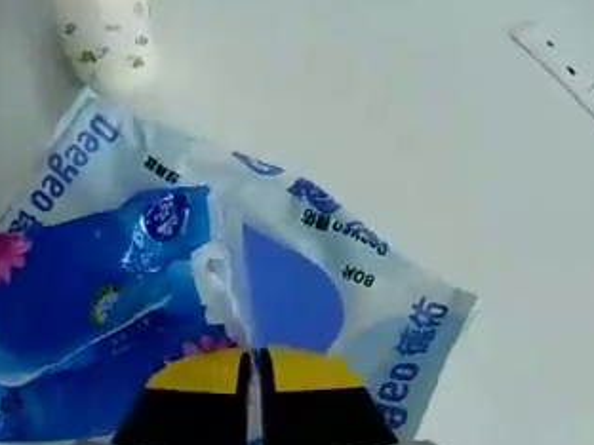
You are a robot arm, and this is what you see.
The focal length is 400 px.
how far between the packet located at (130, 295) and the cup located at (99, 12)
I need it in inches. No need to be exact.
5 inches
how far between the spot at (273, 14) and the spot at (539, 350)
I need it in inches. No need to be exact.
11 inches
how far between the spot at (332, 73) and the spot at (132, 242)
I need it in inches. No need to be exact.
6 inches
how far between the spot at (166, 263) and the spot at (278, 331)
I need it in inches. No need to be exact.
2 inches
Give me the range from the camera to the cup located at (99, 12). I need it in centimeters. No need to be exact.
16 centimeters
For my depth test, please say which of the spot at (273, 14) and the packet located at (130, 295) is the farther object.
the spot at (273, 14)
